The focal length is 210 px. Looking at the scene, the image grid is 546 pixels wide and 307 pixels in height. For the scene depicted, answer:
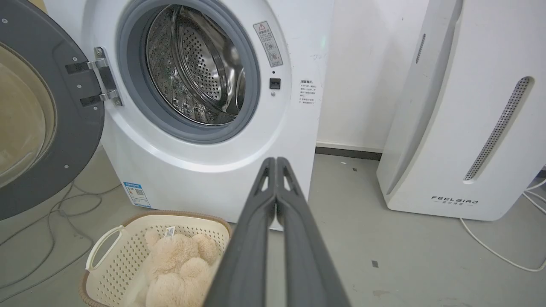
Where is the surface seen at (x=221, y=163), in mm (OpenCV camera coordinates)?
(-138, 34, 572)

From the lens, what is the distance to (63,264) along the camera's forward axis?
1.921ft

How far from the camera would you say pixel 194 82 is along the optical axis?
0.828m

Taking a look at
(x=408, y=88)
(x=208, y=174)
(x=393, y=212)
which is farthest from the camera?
(x=393, y=212)

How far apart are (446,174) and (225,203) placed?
0.671m

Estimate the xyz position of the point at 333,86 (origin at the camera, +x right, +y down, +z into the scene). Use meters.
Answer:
(0.266, -0.277, 0.897)

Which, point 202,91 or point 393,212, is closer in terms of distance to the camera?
point 393,212

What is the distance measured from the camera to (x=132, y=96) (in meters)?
0.517

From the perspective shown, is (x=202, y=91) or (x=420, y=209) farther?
(x=202, y=91)

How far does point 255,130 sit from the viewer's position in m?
0.500

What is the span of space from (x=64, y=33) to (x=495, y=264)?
1237mm

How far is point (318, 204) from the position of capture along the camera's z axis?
793mm

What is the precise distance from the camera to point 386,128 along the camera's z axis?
0.934 metres

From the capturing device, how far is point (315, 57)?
1.226 ft

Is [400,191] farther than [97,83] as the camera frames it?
Yes

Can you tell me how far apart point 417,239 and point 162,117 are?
0.853 m

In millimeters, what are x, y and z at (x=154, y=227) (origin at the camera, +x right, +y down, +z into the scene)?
(-327, 213, 575)

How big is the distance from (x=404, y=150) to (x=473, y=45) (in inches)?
12.59

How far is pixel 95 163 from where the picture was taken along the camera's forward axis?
1029 millimetres

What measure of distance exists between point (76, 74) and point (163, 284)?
1.613ft

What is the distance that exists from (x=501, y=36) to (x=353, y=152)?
0.666m

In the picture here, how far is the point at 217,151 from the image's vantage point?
55.6cm

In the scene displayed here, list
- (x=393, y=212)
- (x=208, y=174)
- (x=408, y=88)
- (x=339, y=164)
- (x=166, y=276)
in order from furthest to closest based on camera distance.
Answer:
(x=339, y=164)
(x=393, y=212)
(x=408, y=88)
(x=208, y=174)
(x=166, y=276)
